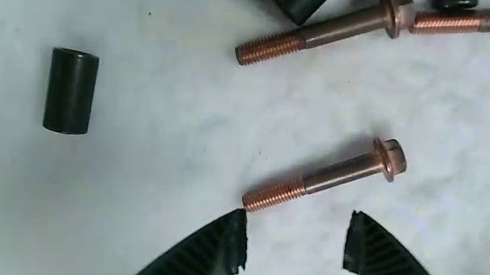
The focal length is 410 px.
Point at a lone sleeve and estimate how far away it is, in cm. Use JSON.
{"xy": [71, 89], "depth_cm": 16.4}
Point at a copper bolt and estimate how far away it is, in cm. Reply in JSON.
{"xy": [323, 175], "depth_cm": 17.8}
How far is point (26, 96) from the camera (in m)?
0.177
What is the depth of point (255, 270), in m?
0.197
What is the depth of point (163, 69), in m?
0.175
